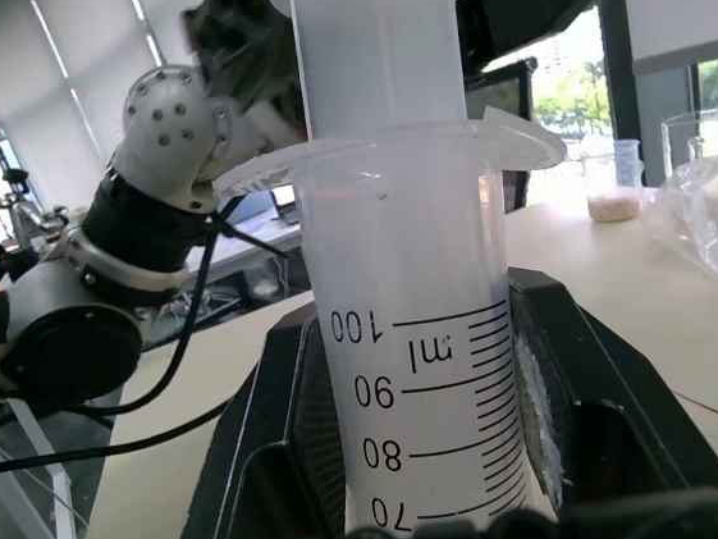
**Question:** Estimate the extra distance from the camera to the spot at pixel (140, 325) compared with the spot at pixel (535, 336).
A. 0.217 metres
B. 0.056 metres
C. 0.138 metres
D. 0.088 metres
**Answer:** A

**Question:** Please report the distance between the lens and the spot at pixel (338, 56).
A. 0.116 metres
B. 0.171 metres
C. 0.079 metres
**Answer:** C

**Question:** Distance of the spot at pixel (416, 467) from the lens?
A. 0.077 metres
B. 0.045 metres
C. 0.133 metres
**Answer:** A

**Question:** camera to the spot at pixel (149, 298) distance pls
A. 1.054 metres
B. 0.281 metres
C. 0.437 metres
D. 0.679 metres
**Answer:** B

